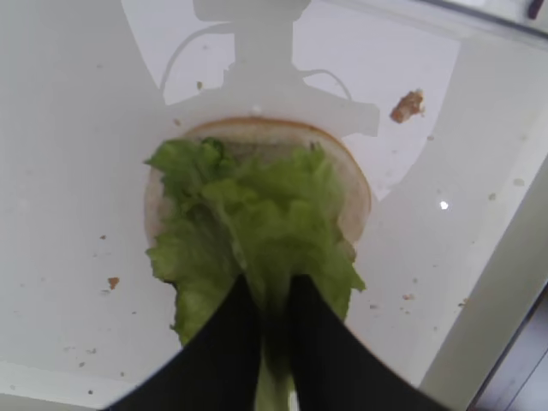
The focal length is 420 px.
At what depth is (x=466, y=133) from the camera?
0.541 ft

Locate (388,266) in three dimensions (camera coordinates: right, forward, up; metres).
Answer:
(0.050, 0.189, -0.033)

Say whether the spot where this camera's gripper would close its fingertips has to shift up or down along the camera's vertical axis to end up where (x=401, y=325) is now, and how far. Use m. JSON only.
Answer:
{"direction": "down", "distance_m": 0.031}

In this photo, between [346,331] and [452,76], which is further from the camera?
[452,76]

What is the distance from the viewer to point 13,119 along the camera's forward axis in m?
0.156

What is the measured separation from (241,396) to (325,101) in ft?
0.363

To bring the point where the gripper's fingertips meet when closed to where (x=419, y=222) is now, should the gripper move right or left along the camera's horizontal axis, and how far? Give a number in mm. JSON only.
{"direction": "right", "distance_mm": 62}

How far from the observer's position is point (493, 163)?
0.170 meters

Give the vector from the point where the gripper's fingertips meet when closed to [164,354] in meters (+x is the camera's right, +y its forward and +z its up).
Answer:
(-0.054, 0.086, -0.046)

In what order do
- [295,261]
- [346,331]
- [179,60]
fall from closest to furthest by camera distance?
[346,331] < [295,261] < [179,60]

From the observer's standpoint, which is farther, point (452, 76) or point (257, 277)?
point (452, 76)

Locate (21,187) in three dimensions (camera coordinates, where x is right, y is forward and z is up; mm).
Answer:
(-101, 167, 2)

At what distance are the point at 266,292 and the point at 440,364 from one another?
15.1 centimetres

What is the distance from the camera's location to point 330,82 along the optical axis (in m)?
0.155

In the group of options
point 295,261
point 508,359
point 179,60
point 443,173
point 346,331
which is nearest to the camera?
point 346,331

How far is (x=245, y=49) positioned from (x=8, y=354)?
0.181 m

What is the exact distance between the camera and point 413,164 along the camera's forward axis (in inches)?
6.67

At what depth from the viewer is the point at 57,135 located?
6.26 inches

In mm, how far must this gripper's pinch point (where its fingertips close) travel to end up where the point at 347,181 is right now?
60

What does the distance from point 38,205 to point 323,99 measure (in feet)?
0.397

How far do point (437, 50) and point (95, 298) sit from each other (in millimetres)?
175

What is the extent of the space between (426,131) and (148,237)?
12.1 cm

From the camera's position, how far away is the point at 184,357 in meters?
0.077

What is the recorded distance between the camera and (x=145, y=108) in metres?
0.156

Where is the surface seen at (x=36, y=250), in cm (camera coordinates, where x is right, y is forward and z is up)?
(-10.2, 17.8, -2.4)

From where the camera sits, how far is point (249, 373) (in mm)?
92
